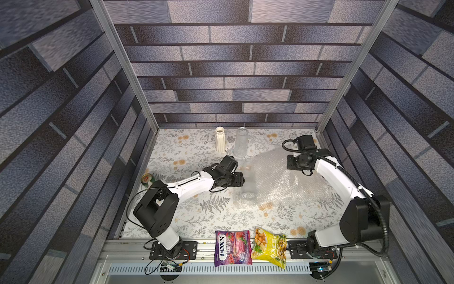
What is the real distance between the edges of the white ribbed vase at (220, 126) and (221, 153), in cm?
18.4
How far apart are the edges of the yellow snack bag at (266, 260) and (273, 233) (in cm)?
10.7
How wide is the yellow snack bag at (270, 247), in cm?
14.0
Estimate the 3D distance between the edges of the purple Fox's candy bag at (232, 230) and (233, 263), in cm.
12.2
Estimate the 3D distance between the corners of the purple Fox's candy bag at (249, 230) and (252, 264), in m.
0.129
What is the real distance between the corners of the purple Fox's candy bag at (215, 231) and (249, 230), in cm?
15.8
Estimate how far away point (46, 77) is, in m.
0.510
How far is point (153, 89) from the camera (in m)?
1.034
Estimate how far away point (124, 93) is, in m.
0.915
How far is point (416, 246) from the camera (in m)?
0.623
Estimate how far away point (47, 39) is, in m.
0.516
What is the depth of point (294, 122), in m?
1.251
